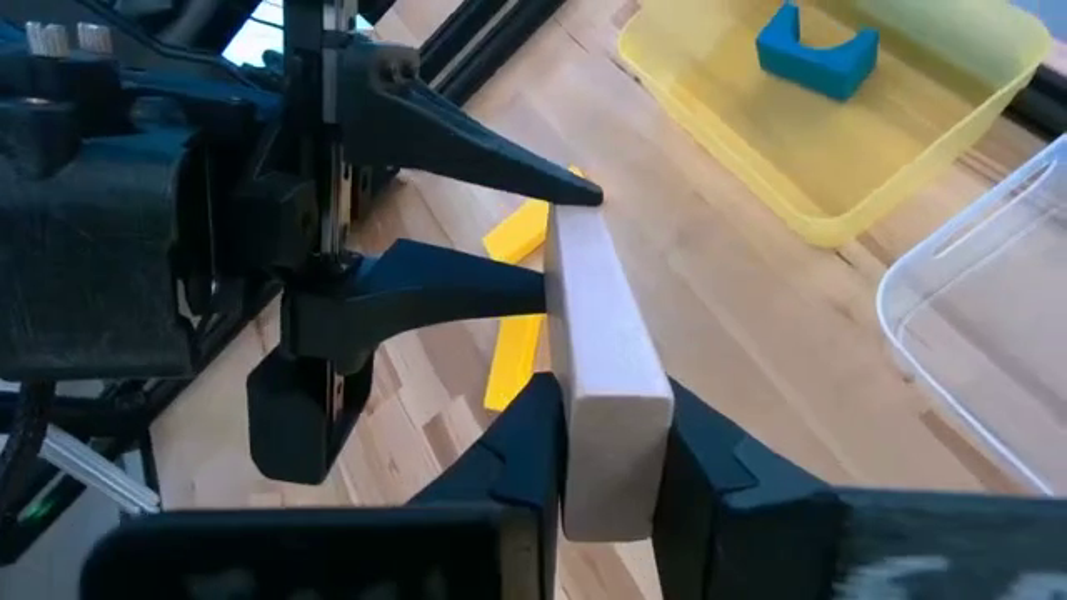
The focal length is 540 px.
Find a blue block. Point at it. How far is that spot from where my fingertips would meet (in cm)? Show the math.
Where the fingertips would meet: at (597, 393), depth ≈ 10.9 cm
Blue block: at (817, 52), depth ≈ 32.2 cm
Ahead = object depth - fingertip depth = 32.2 - 10.9 = 21.3 cm
Right of the fingertips ≈ 15.3 cm
Down from the fingertips ≈ -16.8 cm
Distance = √(ahead² + right² + down²) = √(21.3² + 15.3² + (-16.8)²) = 31.1 cm
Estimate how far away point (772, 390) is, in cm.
31.2
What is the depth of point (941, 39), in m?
0.294
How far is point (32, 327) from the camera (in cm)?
11.4
